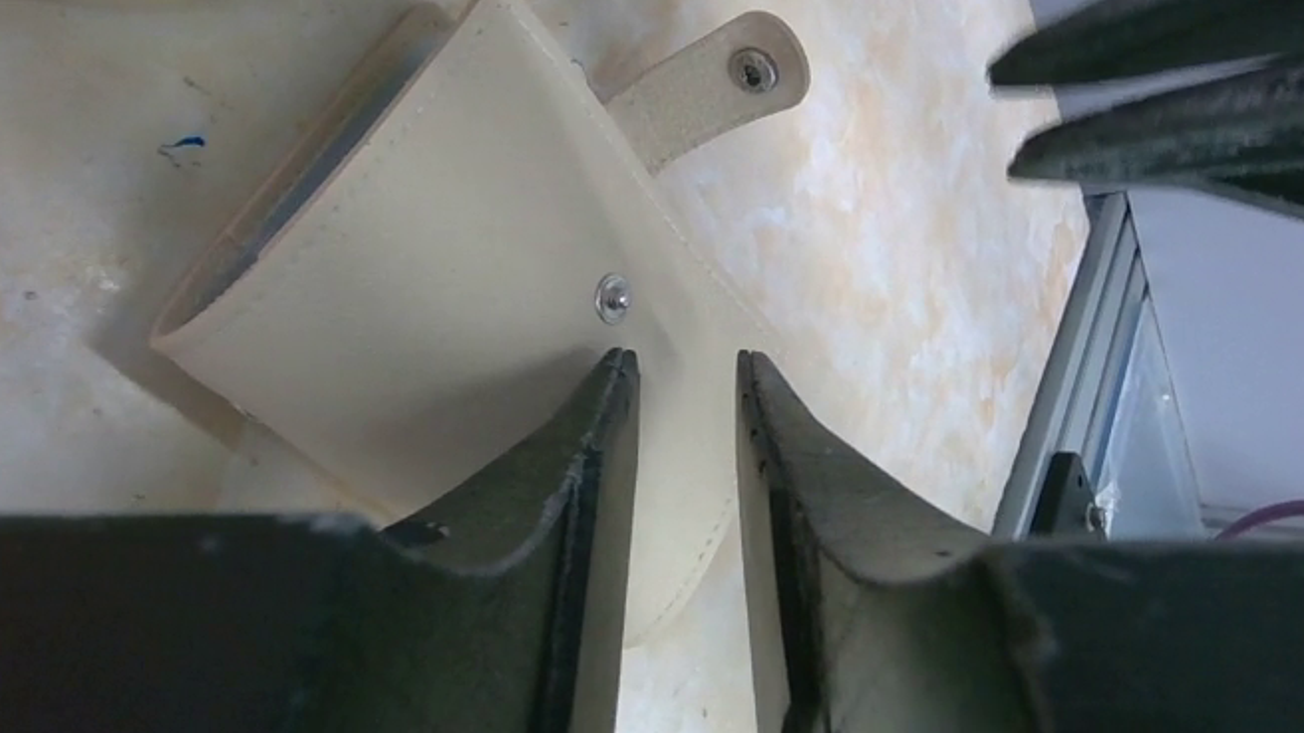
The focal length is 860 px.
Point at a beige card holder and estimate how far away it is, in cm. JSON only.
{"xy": [398, 312], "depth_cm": 12.4}
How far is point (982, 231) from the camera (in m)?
0.362
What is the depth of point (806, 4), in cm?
26.5
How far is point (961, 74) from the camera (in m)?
0.357
